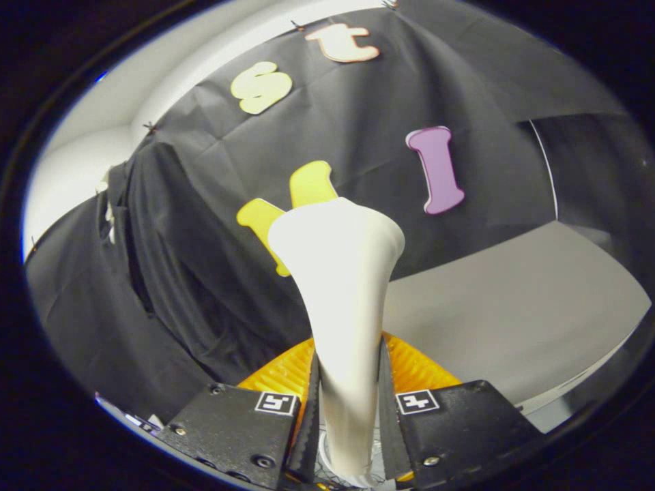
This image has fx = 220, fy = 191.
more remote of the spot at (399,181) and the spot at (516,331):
the spot at (399,181)
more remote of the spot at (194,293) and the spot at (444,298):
the spot at (444,298)
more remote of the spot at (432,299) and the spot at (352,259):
the spot at (432,299)
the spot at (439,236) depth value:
67 cm
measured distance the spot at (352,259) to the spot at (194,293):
26 cm
